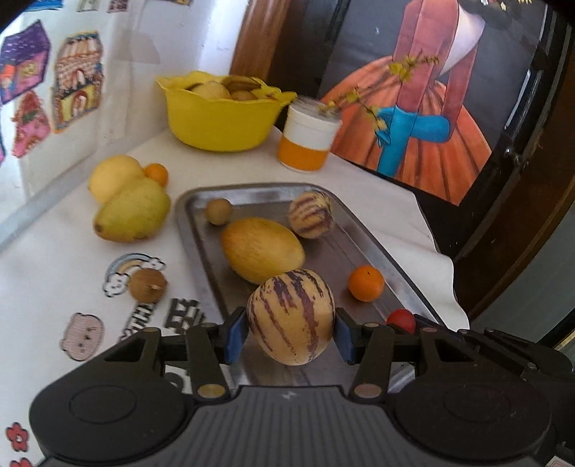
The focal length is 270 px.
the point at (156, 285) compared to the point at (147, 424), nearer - The point at (147, 424)
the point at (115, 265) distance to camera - 190 millimetres
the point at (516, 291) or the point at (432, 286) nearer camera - The point at (432, 286)
